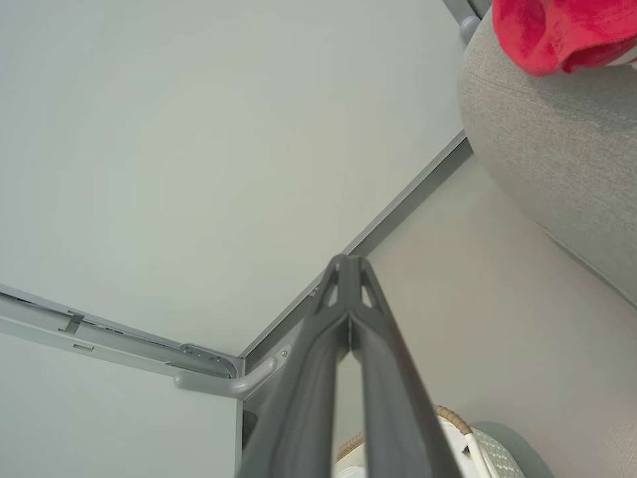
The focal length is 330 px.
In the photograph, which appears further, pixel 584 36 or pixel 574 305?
pixel 574 305

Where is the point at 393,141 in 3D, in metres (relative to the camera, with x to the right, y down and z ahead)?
(0.149, -0.192, 0.632)

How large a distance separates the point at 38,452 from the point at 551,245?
0.87 meters

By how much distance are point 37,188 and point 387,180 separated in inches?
25.35

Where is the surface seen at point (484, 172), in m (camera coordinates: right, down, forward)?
(0.340, -0.135, 0.645)

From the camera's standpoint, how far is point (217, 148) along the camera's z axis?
1.949 feet

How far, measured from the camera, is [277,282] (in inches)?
31.37

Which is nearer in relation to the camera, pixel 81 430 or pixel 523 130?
pixel 523 130

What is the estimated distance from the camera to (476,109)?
12.04 inches

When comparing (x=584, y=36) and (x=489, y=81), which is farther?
(x=489, y=81)

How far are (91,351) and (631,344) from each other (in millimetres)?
901

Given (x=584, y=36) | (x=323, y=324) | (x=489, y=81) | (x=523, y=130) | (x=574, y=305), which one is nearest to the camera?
(x=323, y=324)

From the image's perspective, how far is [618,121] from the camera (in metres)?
0.17

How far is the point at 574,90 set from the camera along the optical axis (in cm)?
19.5

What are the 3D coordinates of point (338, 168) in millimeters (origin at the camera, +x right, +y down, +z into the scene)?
(40, -139, 649)

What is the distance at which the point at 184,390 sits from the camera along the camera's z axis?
75.0cm

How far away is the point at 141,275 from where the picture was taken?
2.381 feet

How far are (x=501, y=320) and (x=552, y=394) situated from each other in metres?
0.12

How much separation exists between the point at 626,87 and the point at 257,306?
787 mm

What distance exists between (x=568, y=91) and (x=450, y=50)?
0.43 metres

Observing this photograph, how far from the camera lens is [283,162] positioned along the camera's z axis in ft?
2.05

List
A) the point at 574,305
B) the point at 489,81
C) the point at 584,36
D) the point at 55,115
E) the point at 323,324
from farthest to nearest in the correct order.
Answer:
the point at 55,115, the point at 574,305, the point at 489,81, the point at 584,36, the point at 323,324

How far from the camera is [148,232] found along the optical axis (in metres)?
0.67
